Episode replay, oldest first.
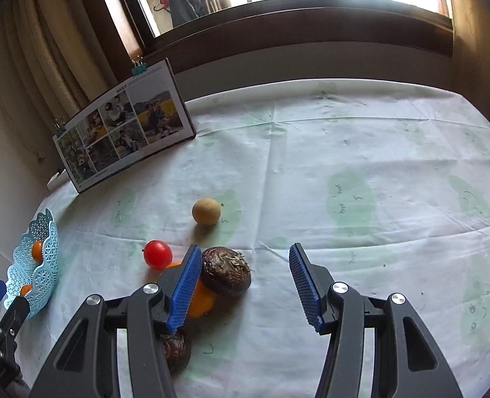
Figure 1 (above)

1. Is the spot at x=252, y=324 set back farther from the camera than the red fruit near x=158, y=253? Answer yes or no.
no
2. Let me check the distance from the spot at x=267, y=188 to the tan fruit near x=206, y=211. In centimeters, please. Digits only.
6.3
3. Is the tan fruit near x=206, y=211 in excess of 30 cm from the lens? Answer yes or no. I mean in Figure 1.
no
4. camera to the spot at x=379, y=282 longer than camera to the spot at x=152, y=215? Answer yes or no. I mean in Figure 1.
no
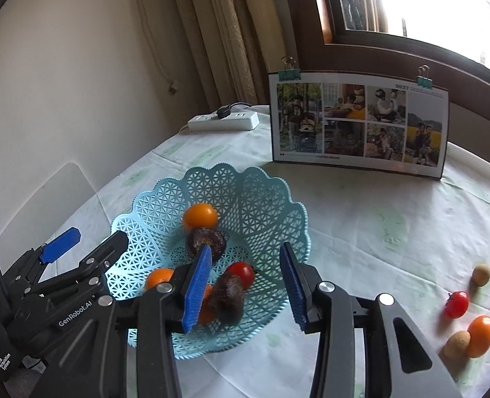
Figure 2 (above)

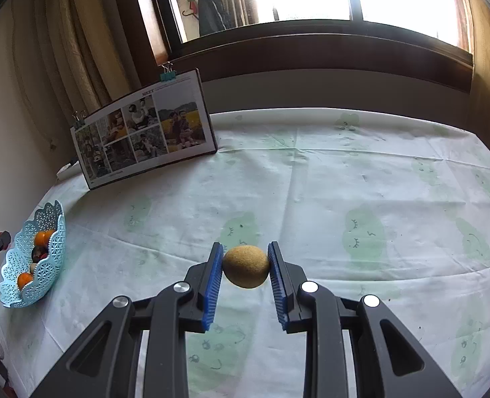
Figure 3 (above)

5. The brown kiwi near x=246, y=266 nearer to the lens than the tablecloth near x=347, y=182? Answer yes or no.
yes
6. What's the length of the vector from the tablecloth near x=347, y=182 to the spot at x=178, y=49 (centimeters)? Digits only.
83.4
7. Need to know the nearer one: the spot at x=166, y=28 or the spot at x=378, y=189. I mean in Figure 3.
spot at x=378, y=189
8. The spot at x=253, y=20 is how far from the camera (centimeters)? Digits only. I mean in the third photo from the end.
42.8
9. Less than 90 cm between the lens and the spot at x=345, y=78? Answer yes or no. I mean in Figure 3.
yes
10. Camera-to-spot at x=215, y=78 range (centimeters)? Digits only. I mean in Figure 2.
72.0
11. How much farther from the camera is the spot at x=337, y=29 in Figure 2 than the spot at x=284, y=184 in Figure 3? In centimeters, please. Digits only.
27.8
